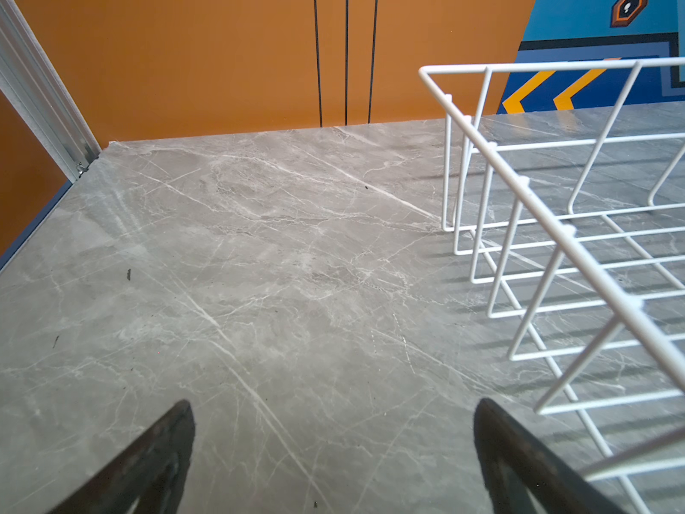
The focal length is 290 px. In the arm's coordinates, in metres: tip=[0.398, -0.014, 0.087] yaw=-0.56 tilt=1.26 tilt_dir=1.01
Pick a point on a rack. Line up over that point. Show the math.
Rack: at (586, 270)
Where the gripper would land: (334, 471)
Error right in the image ≈ 0.072 m
Error up in the image ≈ 0.022 m
Image right, in the arm's axes = (cos(yaw), sin(yaw)) = (cos(-0.56), sin(-0.56)) = (0.847, -0.531)
Image up, in the arm's axes = (-sin(yaw), cos(yaw)) = (0.531, 0.847)
Move = error right × image right + error up × image up = 0.072 × (0.847, -0.531) + 0.022 × (0.531, 0.847) = (0.073, -0.020) m
Target = tip + move = (0.398, -0.014) + (0.073, -0.020) = (0.471, -0.034) m
Length of the move = √(0.073² + (-0.020)²) = 0.076 m
Lined up before the move (within 0.02 m)? 0.076 ≥ 0.02, so no
